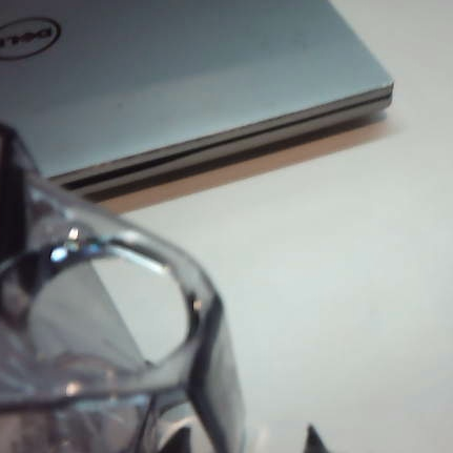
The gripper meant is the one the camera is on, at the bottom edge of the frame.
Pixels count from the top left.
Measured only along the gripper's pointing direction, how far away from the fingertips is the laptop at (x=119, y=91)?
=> 16.2cm.
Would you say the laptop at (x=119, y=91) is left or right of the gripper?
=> Left!
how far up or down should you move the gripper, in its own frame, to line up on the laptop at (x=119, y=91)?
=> Up: 3.8cm.
